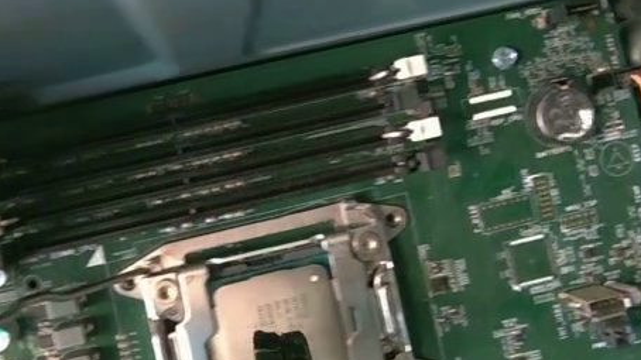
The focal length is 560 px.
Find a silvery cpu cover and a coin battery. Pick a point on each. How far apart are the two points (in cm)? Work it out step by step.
Silvery cpu cover: pixel (188, 339), depth ≈ 18.4 cm
Coin battery: pixel (558, 110), depth ≈ 19.2 cm
Gap across the image ≈ 14.8 cm
Depth gap = 19.2 - 18.4 = 0.8 cm
Total distance = √(gap across the image² + depth gap²) = √(14.8² + 0.8²) = 14.8 cm
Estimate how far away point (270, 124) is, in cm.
19.2
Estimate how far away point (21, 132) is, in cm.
19.1
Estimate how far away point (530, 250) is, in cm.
19.7
